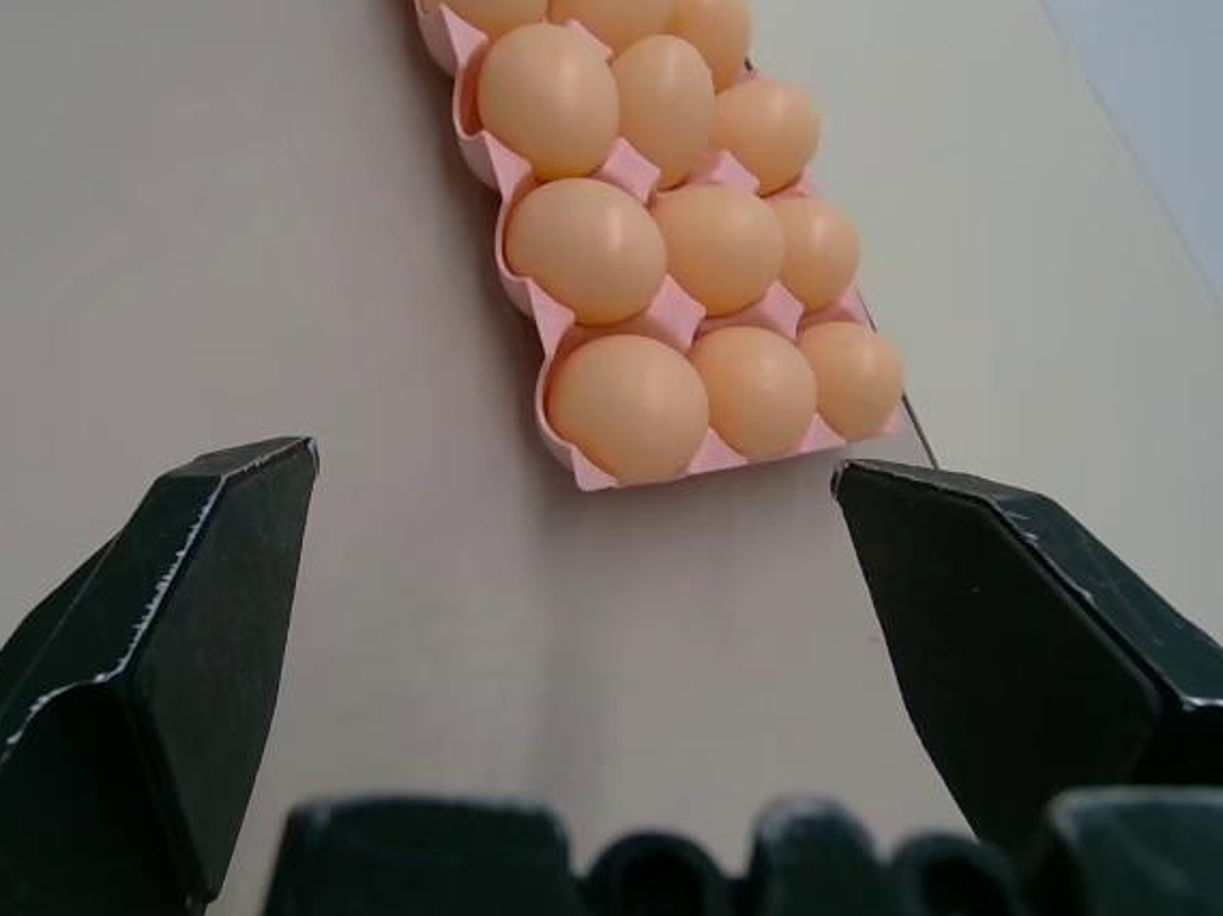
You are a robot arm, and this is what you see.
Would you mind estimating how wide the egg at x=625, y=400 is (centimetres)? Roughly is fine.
4cm
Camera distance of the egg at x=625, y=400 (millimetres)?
211mm
